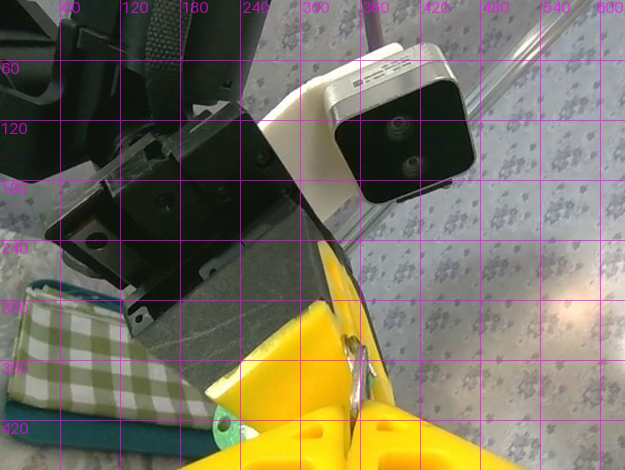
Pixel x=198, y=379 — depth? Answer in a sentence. The estimated depth of pixel x=198, y=379 from the camera is 11.4 centimetres.
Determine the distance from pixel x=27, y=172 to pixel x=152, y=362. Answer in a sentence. The segment joining pixel x=27, y=172 and pixel x=152, y=362 has a length of 47.6 centimetres.
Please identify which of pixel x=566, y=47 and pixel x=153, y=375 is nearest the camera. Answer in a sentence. Looking at pixel x=566, y=47 and pixel x=153, y=375, what sits nearer the lens is pixel x=153, y=375.
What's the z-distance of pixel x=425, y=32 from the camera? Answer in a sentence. Judging by eye, pixel x=425, y=32 is 74.9 centimetres from the camera.
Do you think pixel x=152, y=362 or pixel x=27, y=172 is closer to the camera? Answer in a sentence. Between pixel x=152, y=362 and pixel x=27, y=172, the one closer to the camera is pixel x=27, y=172.
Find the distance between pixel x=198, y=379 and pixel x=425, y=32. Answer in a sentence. The segment joining pixel x=198, y=379 and pixel x=425, y=32 has a length of 75.3 centimetres.
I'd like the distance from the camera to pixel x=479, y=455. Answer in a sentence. The distance from the camera to pixel x=479, y=455 comes out to 6.7 centimetres.
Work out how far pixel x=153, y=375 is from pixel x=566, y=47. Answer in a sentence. Measured point to point, pixel x=153, y=375 and pixel x=566, y=47 are 81.8 centimetres apart.
